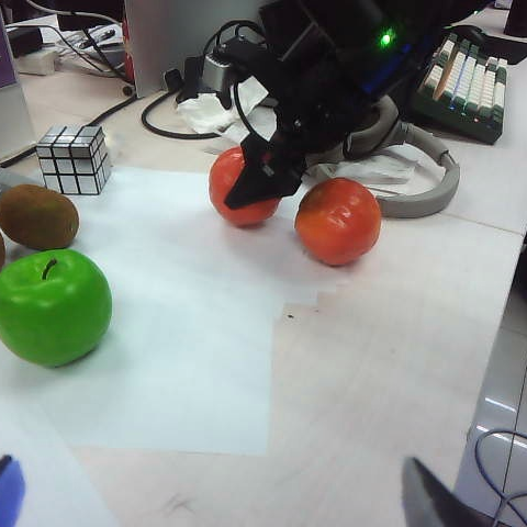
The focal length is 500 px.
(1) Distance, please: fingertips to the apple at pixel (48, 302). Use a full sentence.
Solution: The separation between the fingertips and the apple at pixel (48, 302) measures 10.4 inches.
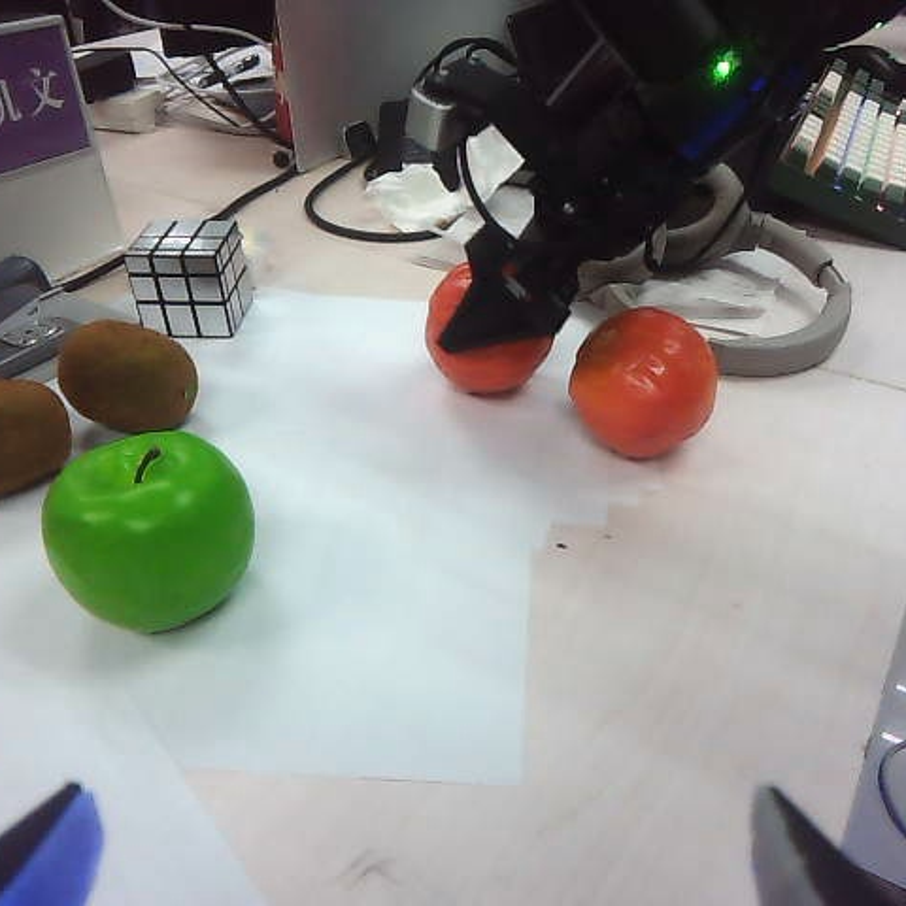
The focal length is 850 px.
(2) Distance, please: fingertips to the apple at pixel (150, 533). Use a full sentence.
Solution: The separation between the fingertips and the apple at pixel (150, 533) measures 10.4 inches.
